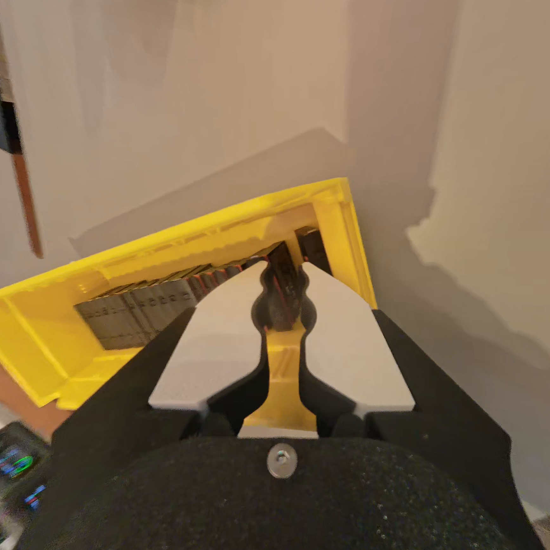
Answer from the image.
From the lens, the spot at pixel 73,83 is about 0.212 meters away.
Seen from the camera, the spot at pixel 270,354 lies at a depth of 0.171 meters.
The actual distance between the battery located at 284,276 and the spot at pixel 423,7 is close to 0.148 meters.
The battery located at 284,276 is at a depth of 0.164 meters.
